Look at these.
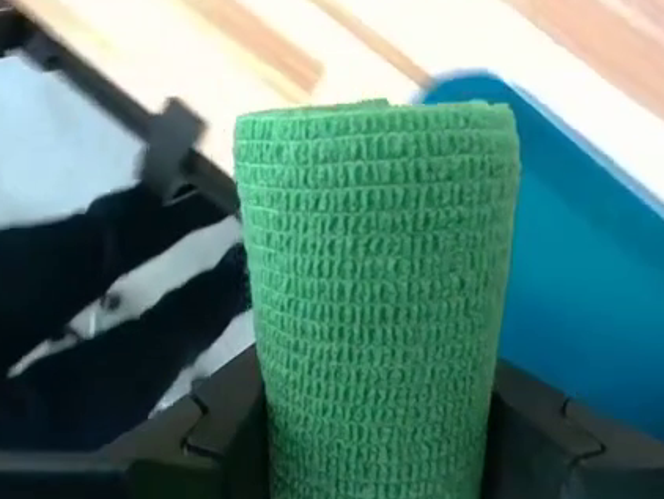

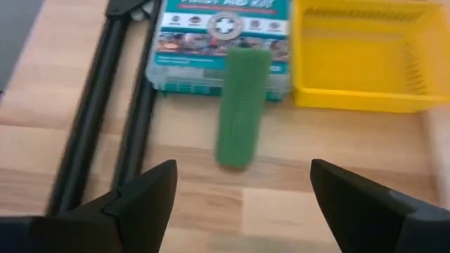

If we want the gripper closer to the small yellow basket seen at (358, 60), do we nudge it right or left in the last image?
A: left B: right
B
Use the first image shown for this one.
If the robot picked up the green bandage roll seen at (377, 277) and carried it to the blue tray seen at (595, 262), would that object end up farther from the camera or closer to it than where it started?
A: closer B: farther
B
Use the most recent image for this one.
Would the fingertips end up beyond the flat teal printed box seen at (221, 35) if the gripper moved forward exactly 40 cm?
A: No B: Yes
B
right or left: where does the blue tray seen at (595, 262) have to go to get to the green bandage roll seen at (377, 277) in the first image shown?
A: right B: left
B
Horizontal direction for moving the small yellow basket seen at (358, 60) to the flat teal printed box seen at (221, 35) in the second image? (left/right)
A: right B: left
B
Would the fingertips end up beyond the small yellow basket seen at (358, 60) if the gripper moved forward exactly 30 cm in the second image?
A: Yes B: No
A
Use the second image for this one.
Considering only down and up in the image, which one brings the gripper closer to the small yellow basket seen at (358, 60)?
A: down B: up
B
